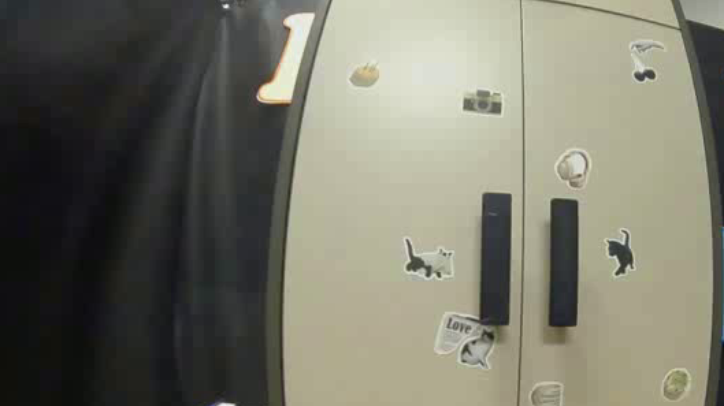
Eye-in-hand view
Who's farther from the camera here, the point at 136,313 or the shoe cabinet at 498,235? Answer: point at 136,313
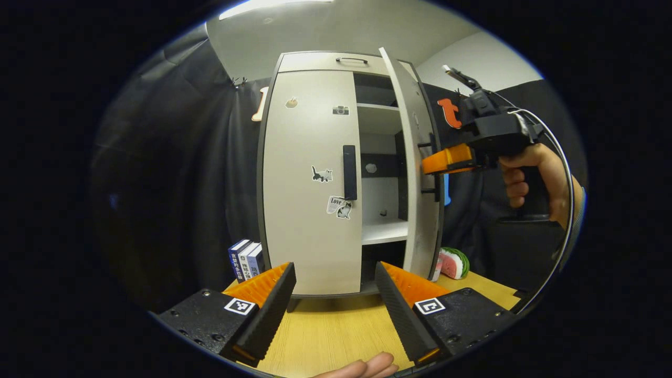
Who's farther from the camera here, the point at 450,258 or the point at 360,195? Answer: point at 450,258
